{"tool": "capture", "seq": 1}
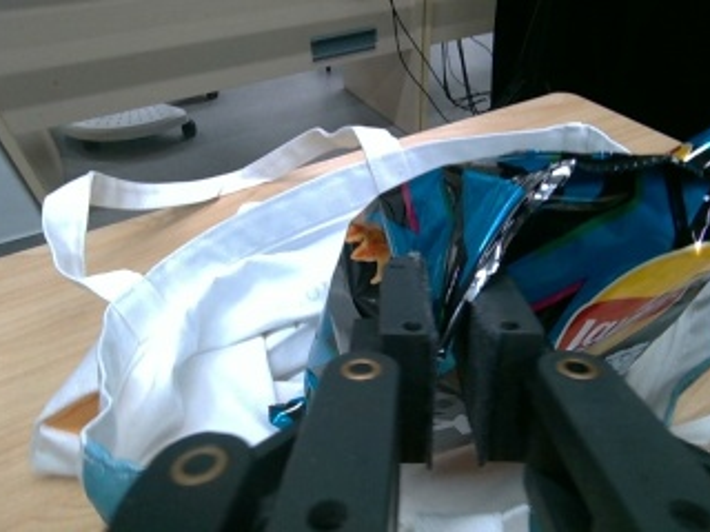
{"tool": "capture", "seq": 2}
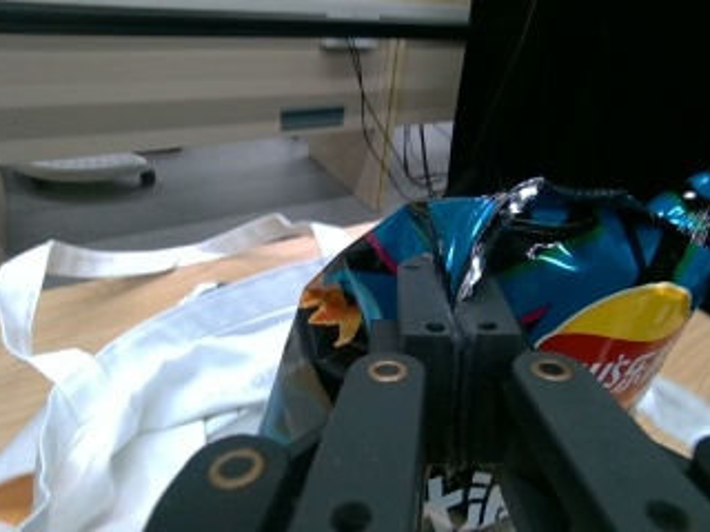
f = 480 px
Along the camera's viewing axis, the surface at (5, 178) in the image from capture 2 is 178 cm out.
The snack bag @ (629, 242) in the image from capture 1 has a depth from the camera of 11 cm.
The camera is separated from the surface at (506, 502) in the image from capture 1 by 21 cm.
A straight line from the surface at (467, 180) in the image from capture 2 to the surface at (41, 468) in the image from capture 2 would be 143 cm long.
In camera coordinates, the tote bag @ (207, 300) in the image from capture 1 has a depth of 28 cm.
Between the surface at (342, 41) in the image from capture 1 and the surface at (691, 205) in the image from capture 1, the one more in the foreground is the surface at (691, 205) in the image from capture 1.
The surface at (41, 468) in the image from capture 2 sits 20 cm from the camera.
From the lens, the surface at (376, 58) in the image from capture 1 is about 172 cm away.
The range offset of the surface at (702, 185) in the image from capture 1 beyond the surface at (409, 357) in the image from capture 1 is 2 cm.
